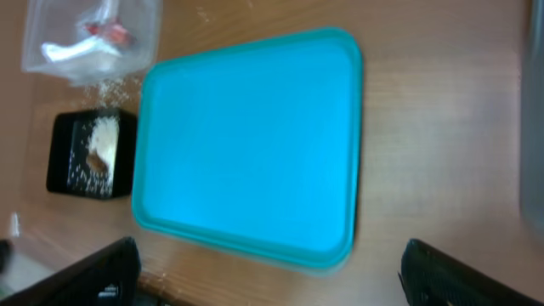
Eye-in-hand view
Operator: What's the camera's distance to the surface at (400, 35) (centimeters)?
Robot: 33 centimeters
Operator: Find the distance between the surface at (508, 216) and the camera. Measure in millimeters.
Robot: 262 millimeters
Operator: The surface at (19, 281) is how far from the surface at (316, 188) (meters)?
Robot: 0.89 meters
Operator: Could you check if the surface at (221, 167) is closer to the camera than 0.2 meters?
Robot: No
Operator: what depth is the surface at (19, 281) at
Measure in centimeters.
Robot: 74 centimeters
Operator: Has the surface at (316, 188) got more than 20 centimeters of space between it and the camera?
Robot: Yes
